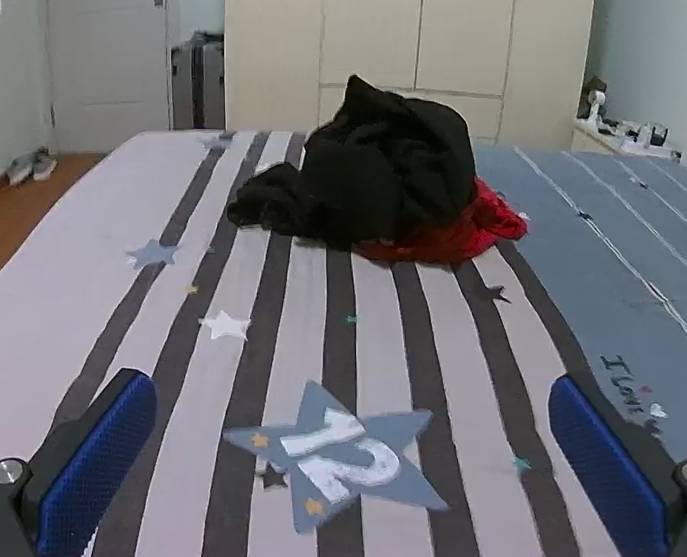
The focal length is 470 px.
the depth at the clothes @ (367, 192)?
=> The z-distance from the camera to the clothes @ (367, 192) is 75.5 cm.
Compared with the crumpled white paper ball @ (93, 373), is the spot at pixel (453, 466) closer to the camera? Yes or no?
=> The camera can't see the crumpled white paper ball from here.
